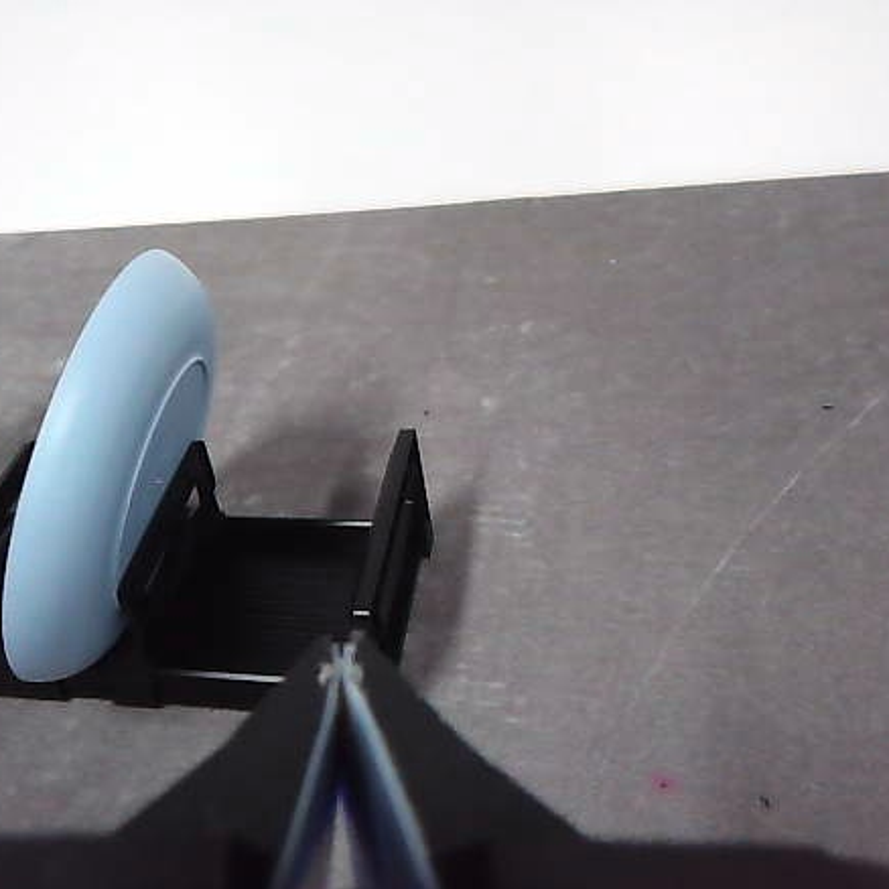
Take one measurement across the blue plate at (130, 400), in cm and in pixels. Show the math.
Actual size: about 18.2 cm
Opposite edges: (20, 676), (187, 268)
Size in pixels = sqrt((187 - 20)^2 + (676 - 268)^2) = 441 px
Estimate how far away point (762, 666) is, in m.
0.399
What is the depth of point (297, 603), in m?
0.467
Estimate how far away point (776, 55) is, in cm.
66.9
